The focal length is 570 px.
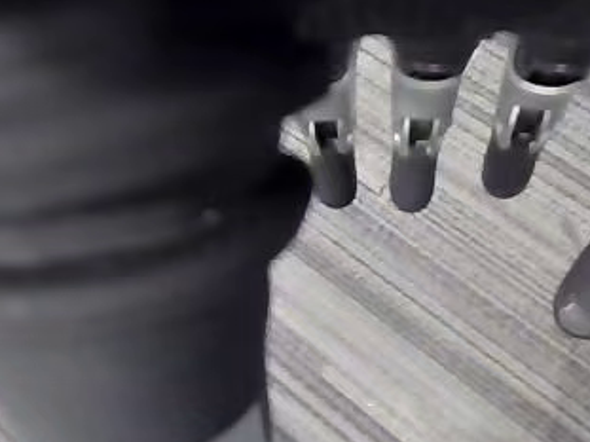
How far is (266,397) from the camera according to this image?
0.234 ft

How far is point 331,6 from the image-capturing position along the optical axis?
56 millimetres

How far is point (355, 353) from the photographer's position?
0.64 meters

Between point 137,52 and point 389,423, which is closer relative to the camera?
point 137,52

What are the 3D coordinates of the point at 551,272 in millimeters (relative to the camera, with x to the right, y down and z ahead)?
(250, 49, 529)

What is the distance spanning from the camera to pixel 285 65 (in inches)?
2.05

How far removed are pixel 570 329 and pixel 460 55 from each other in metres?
0.47

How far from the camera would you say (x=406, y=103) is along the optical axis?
0.516 ft

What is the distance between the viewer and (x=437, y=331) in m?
0.59

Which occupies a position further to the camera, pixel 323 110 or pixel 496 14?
pixel 323 110

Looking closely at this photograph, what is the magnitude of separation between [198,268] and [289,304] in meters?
0.64

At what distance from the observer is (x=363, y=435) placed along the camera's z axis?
634mm

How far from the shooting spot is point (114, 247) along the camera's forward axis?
0.165ft

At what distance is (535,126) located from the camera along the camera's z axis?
15.2 cm

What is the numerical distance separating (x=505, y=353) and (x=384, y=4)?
552 mm

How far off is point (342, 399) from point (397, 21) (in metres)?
0.63

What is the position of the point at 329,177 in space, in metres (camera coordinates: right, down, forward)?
(0.010, -0.012, 0.161)

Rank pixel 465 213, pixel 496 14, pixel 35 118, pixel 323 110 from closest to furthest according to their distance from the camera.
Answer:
1. pixel 35 118
2. pixel 496 14
3. pixel 323 110
4. pixel 465 213

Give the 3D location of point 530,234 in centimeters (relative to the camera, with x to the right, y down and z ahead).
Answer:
(23.2, 1.2, 54.1)

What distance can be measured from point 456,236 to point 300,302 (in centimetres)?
20.5

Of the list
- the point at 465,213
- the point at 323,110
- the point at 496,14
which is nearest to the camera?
the point at 496,14

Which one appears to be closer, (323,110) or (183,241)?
(183,241)

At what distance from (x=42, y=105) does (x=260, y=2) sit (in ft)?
0.06
